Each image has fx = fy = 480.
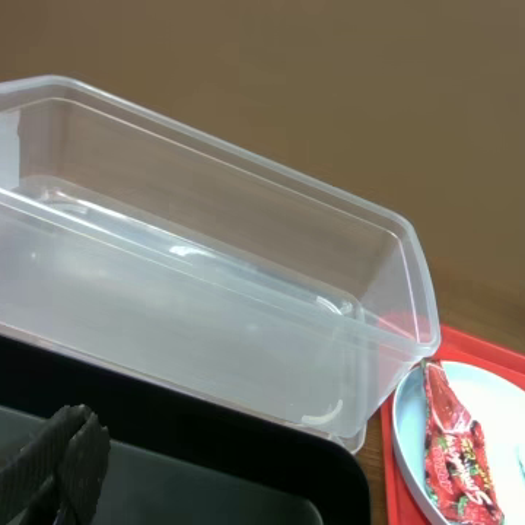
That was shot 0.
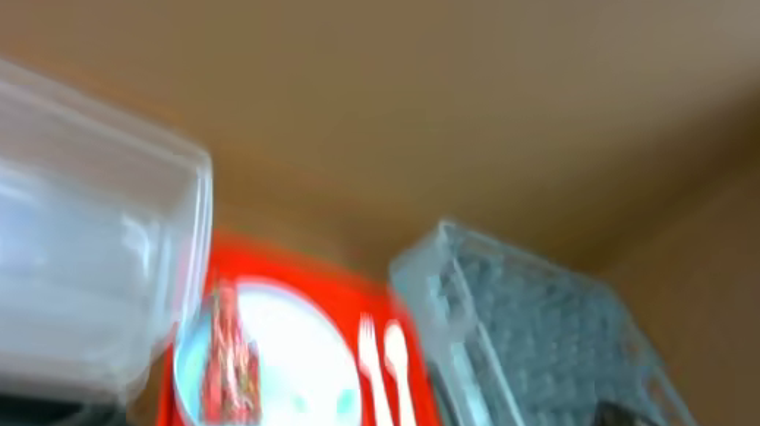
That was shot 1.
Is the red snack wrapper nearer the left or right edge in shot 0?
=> right
